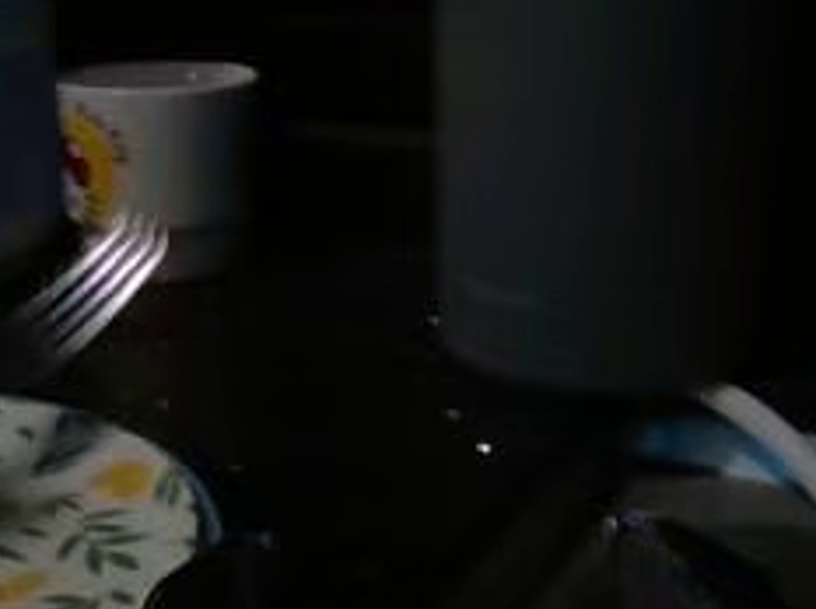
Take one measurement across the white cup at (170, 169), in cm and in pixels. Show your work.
Physical span ~ 7.3 cm
Endpoints: (68, 169), (246, 169)
Apparent span = 246 - 68 = 178 px
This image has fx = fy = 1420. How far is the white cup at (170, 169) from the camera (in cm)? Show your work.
Distance from the camera = focal length * physical span / apparent span = 1420 * 7.3 / 178 = 58.2 cm
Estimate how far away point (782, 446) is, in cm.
39.8
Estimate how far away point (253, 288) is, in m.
0.60
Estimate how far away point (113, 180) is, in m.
0.58
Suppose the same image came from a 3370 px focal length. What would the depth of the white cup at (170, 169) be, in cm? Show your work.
Distance from the camera = focal length * physical span / apparent span = 3370 * 7.3 / 178 = 138.2 cm
